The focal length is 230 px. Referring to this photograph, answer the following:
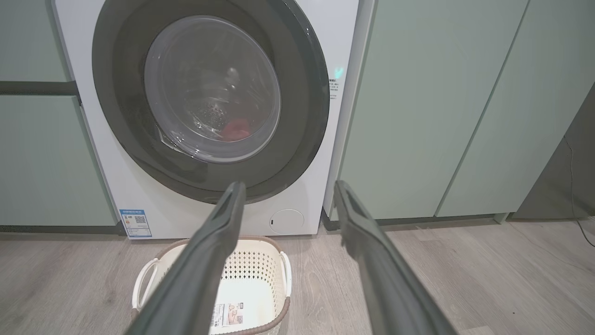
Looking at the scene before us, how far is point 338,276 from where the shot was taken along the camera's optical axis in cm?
69.9

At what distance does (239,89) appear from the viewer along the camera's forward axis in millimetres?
565

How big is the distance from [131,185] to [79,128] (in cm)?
18.7

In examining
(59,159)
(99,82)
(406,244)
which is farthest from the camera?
(406,244)

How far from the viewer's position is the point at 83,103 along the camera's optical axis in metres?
0.51

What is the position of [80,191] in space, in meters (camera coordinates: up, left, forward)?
(-0.089, 0.599, 0.617)

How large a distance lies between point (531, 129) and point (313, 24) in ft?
2.74

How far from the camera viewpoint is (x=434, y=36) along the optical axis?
0.55 metres

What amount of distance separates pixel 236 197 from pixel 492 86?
2.781 ft

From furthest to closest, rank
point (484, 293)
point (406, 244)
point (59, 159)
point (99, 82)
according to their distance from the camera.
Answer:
point (406, 244) → point (484, 293) → point (59, 159) → point (99, 82)

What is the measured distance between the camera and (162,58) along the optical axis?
50.0cm

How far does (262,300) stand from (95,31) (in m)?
0.71

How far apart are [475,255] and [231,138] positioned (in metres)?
0.96

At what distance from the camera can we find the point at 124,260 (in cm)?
69.6

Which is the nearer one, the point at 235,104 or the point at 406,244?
the point at 235,104

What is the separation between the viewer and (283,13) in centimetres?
38.7

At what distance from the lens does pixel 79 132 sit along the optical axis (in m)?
0.54

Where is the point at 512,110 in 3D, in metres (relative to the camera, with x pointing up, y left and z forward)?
(0.156, -0.690, 0.698)

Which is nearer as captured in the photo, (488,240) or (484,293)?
(484,293)

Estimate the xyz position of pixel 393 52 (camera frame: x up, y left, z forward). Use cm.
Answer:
(26.3, -23.8, 55.1)

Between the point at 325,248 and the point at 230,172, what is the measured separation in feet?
1.44

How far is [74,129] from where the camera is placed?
1.752 ft
